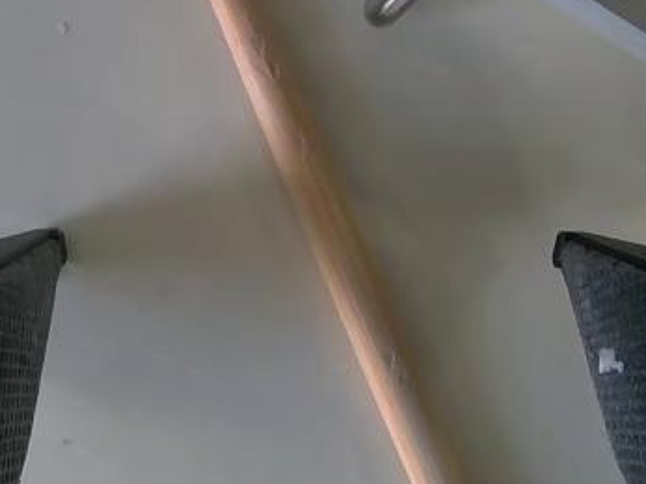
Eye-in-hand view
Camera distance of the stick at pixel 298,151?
9.9 cm
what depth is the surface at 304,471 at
10.9 cm
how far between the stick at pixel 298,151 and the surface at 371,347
3.0 cm
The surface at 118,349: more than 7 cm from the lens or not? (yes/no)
yes
